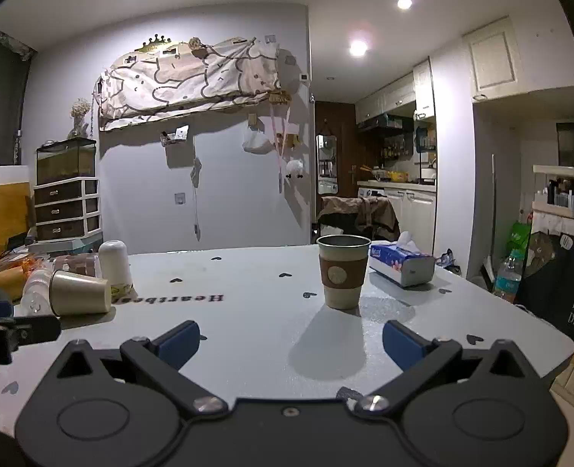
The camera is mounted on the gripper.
Input: point column 379, row 116 vs point column 214, row 285, which is further away
Output: point column 379, row 116
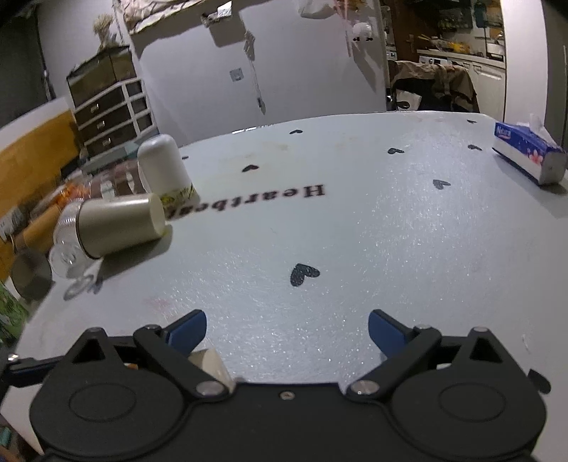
Input: point column 104, row 261 vs point column 416, row 314, which is further away
Output: point column 104, row 261
